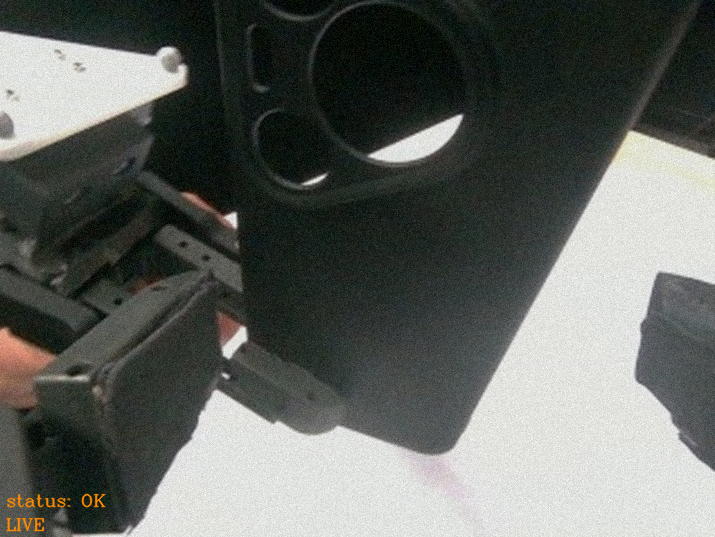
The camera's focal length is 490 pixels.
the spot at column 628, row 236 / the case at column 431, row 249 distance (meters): 0.319
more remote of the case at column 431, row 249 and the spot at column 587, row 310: spot at column 587, row 310
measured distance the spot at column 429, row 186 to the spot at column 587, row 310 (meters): 0.261
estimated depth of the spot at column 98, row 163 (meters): 0.154
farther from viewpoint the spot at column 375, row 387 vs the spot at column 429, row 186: spot at column 375, row 387
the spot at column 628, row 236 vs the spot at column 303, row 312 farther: spot at column 628, row 236
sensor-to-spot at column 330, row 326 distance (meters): 0.144
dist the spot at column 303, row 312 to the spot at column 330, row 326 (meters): 0.009
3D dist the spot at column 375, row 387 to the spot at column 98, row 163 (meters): 0.110
